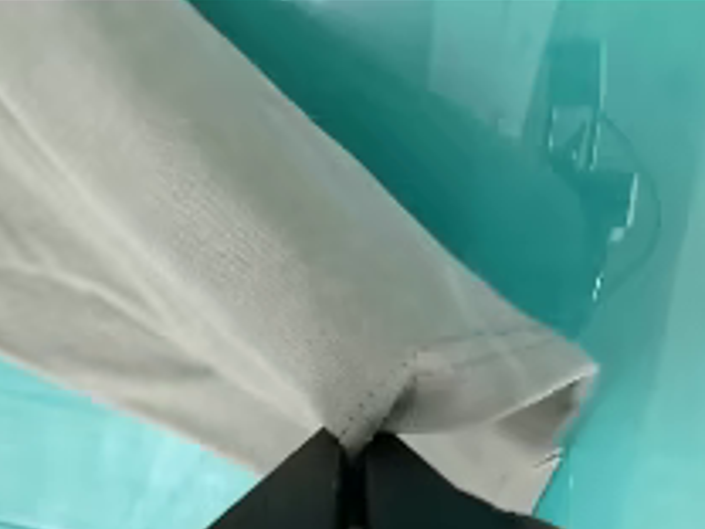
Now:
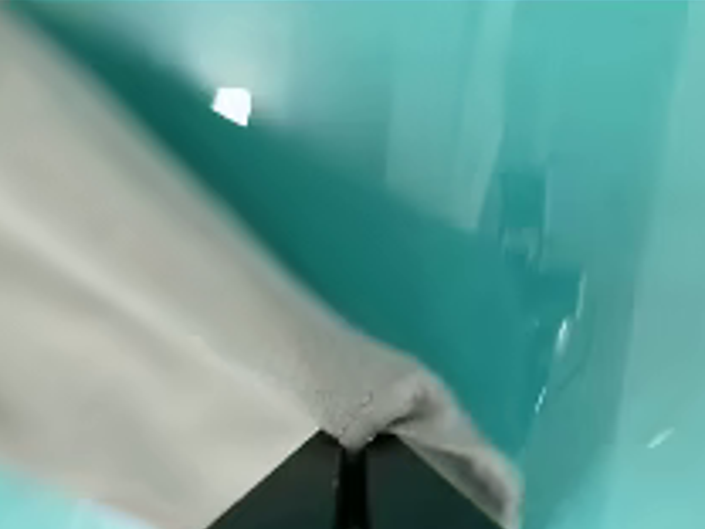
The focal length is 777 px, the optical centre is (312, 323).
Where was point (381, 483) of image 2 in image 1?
on the gripper
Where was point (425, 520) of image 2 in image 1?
on the gripper
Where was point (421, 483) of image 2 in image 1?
on the gripper
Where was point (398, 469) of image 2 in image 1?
on the gripper
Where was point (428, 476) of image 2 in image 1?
on the gripper
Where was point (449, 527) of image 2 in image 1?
on the gripper
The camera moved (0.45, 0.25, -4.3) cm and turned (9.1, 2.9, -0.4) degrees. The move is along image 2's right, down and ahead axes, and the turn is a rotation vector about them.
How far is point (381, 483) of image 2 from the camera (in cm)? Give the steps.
Match in image 1: it moves with the camera, so can't triangulate
Depth ≈ 13.2 cm
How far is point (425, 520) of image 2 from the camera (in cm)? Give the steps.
Match in image 1: it moves with the camera, so can't triangulate
Depth ≈ 11.5 cm
